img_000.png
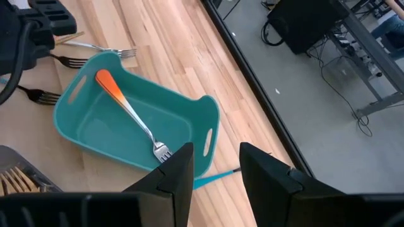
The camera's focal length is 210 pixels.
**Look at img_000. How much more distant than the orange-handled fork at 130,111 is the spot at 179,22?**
0.6 ft

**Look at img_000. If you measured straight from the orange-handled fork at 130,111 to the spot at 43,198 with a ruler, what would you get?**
1.0 ft

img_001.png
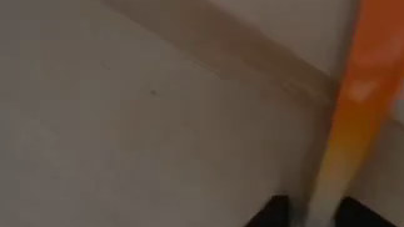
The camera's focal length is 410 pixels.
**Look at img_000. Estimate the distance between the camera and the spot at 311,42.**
7.2 ft

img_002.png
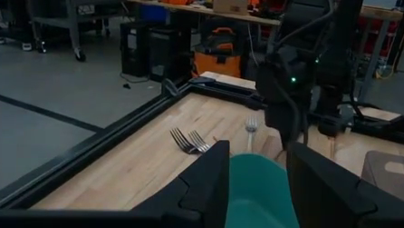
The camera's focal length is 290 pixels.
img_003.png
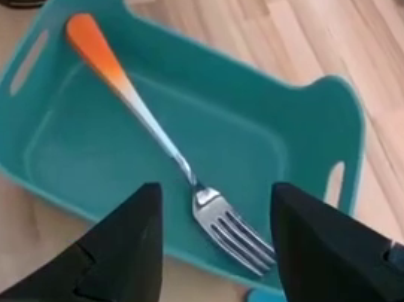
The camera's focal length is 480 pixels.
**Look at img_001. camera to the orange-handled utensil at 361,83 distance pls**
0.3 ft

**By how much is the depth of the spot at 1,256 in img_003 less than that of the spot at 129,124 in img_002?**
1.1 ft

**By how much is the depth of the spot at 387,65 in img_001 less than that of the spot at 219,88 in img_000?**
1.2 ft

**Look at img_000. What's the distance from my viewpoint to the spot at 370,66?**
7.6 ft

